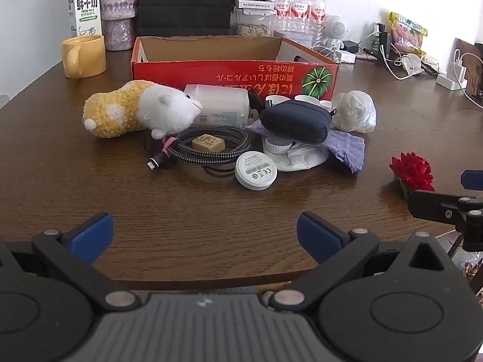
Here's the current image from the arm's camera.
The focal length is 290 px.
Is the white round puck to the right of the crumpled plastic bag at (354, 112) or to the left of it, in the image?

left

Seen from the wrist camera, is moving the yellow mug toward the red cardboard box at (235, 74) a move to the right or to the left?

right

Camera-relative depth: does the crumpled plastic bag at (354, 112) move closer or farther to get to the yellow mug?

farther

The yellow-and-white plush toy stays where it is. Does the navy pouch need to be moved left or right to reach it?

left

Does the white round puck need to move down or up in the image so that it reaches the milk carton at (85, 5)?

up

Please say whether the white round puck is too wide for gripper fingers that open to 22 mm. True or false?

true

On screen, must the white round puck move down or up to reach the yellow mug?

up

